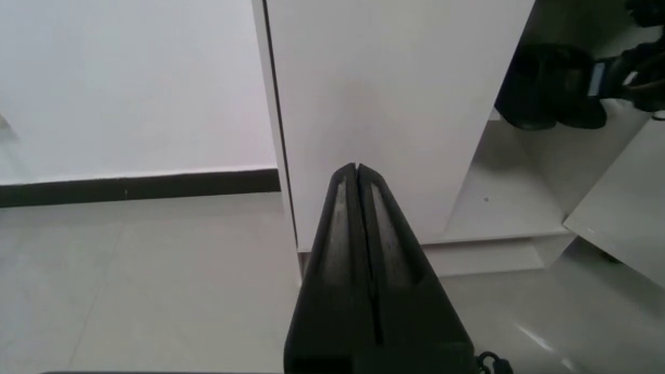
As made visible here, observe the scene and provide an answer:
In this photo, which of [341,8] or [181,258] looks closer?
[341,8]

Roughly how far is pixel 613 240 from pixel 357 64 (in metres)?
0.452

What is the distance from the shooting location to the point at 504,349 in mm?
556

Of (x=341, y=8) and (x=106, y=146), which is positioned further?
(x=106, y=146)

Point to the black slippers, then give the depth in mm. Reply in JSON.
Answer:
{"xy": [552, 84], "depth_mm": 392}

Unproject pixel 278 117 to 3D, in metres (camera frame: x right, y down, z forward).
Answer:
(-0.052, -0.065, 0.331)

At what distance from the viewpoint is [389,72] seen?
0.311 metres

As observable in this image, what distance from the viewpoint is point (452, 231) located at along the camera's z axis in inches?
21.17

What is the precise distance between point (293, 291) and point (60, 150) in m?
0.480

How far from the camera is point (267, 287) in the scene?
602mm

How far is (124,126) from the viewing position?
1.933 ft

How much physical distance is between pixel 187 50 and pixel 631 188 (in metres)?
0.625

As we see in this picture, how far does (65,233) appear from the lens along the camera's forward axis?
656mm

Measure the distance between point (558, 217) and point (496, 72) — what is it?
34.9 centimetres

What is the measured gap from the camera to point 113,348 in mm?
538

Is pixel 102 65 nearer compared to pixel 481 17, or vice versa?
pixel 481 17

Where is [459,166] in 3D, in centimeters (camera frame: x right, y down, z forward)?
(14.5, -2.3, 41.0)

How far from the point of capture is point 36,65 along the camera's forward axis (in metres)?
0.508
